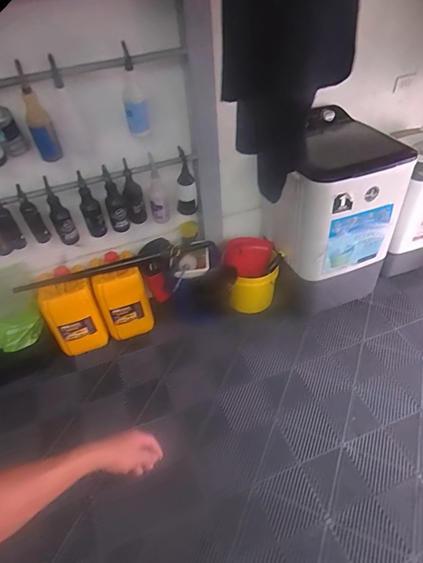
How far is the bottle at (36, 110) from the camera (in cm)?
131.9
